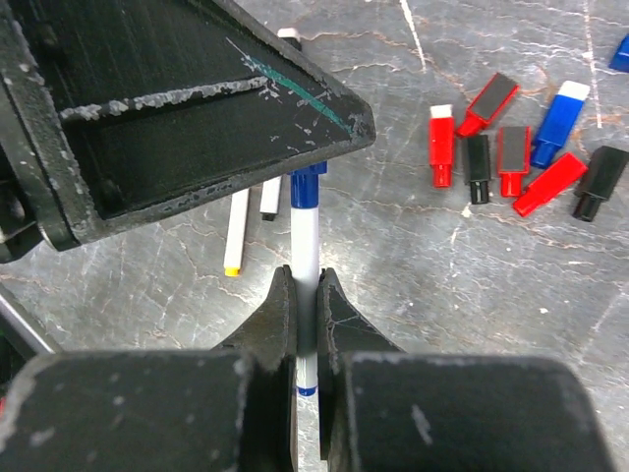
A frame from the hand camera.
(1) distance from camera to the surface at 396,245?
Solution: roughly 21.0 centimetres
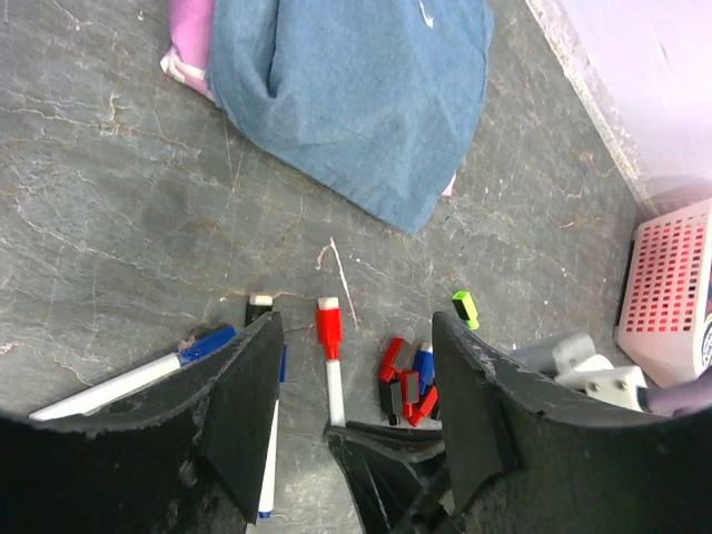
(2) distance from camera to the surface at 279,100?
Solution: roughly 21.5 centimetres
